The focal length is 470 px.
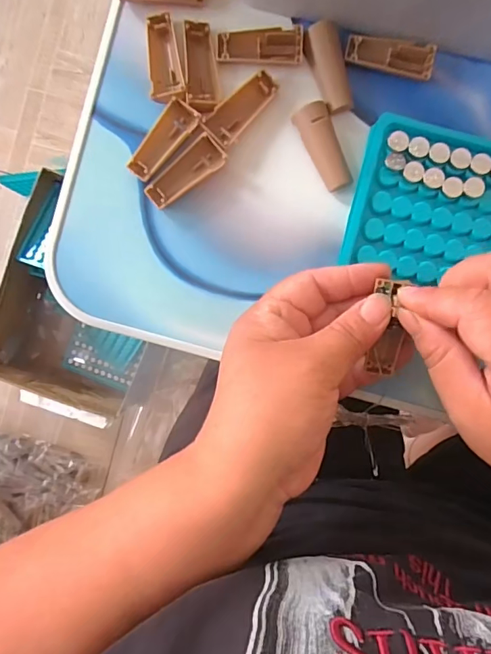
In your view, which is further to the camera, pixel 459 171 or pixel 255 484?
pixel 459 171

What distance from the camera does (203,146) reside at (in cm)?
27.5

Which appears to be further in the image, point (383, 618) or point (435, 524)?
point (435, 524)

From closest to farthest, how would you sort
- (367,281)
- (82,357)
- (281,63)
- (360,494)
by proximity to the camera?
1. (367,281)
2. (281,63)
3. (360,494)
4. (82,357)

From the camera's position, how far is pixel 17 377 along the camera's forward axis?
691mm

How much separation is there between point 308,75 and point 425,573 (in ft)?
0.95

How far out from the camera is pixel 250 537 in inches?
8.36

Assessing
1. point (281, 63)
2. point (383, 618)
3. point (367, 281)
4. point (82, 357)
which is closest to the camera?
point (383, 618)

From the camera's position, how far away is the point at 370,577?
8.64 inches

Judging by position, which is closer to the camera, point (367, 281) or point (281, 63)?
point (367, 281)

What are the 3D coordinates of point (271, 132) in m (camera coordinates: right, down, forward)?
(0.015, -0.115, 0.278)

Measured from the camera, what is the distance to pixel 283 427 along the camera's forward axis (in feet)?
0.65

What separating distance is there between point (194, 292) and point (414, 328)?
0.422 feet

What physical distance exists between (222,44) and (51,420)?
0.71m

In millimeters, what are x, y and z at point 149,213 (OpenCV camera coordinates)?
(-58, -68, 280)

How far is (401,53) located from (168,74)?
0.447ft

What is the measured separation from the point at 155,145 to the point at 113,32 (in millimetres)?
74

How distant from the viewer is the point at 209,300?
28.3 centimetres

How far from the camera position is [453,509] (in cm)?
32.4

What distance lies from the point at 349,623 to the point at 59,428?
2.409 ft

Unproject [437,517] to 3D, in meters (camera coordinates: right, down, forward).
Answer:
(0.128, 0.127, 0.312)

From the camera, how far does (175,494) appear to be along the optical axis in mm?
208

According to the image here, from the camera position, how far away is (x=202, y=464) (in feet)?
0.68
